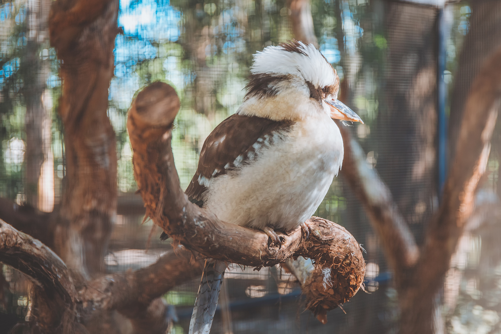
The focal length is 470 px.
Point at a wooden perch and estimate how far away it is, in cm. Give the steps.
Pixel: (221, 234)
Edges: (127, 125), (350, 298)
Apparent size = sqrt((350 - 127)^2 + (298 - 125)^2) = 282 px
Real size ≈ 31.0 cm
Depth = focal length * real size / apparent size = 470 * 31.0 / 282 = 51.7 cm
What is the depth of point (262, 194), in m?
0.614
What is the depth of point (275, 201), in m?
0.616
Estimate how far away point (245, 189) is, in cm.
61.7
